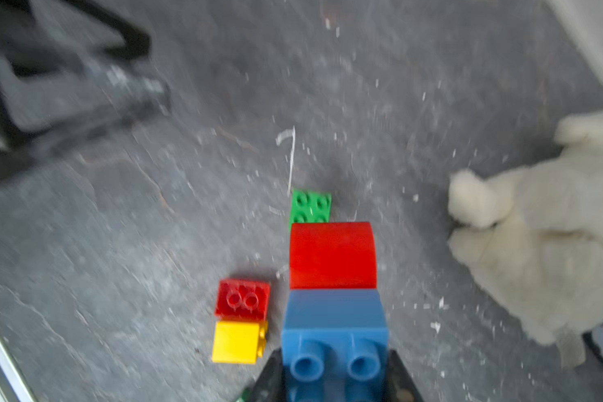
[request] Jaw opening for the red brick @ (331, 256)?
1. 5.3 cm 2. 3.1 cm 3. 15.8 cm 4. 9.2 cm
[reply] 2. 3.1 cm
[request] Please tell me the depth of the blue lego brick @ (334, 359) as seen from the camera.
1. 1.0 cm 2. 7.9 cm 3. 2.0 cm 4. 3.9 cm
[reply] 2. 7.9 cm
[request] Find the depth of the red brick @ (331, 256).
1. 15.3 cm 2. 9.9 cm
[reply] 2. 9.9 cm
